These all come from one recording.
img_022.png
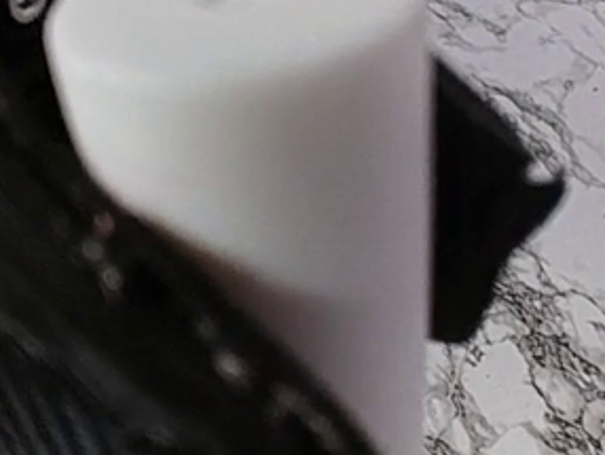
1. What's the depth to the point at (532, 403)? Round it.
41 centimetres
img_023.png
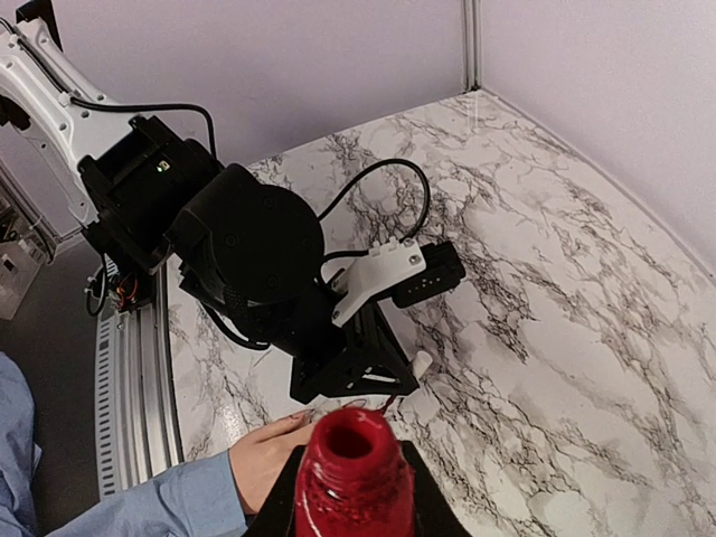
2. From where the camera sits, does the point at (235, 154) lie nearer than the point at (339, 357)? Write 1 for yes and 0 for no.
0
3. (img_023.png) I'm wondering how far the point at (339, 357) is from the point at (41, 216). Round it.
78 centimetres
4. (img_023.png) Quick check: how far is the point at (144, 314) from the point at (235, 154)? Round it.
39 centimetres
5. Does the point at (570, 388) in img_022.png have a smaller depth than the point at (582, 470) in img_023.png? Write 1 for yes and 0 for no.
0
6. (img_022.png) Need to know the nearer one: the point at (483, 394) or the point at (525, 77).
the point at (483, 394)
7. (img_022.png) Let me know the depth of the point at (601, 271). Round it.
45 centimetres
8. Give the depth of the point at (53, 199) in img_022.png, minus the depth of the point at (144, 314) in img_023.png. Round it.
-48 centimetres
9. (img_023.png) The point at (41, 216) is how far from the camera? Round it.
64 centimetres
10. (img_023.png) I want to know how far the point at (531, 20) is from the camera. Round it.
56 centimetres
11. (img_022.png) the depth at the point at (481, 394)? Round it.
42 centimetres
